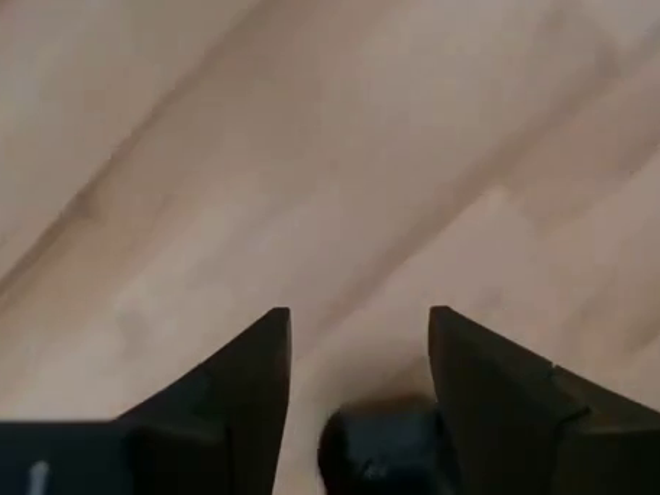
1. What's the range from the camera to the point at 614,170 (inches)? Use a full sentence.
The depth of the point at 614,170 is 9.5in.
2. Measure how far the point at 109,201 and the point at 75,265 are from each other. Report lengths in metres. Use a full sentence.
The distance from the point at 109,201 to the point at 75,265 is 0.038m.
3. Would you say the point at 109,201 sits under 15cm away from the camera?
no
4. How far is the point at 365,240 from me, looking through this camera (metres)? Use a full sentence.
The estimated depth of the point at 365,240 from the camera is 0.239m.
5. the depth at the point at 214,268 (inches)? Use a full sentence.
From where the picture was taken, the point at 214,268 is about 9.3in away.
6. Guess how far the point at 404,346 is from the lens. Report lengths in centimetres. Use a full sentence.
The point at 404,346 appears at a camera distance of 26.0cm.
